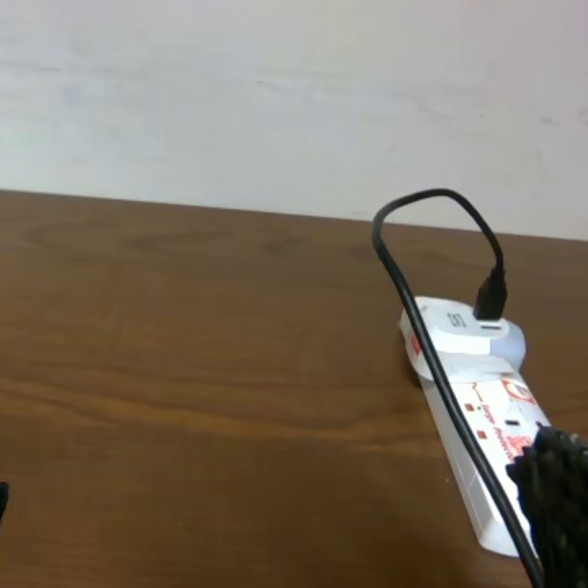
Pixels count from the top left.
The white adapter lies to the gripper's right.
